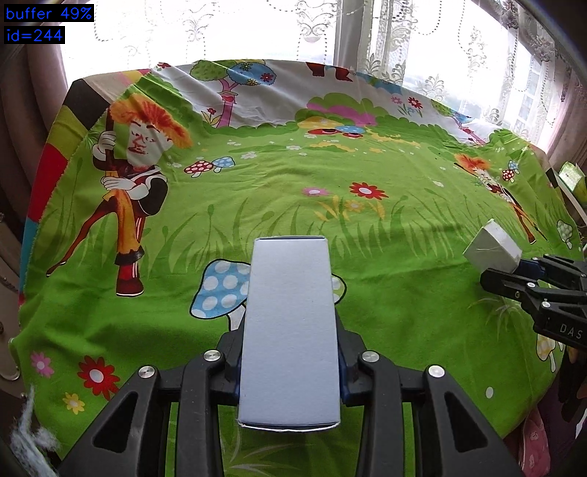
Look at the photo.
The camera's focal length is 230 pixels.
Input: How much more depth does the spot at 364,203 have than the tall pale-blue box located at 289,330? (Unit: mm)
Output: 126
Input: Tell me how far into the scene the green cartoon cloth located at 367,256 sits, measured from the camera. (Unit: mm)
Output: 168
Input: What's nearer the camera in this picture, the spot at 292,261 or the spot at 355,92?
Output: spot at 292,261
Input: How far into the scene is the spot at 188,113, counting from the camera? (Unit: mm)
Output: 271
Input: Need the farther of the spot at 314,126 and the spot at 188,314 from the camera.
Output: spot at 314,126
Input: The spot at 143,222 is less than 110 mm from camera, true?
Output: No
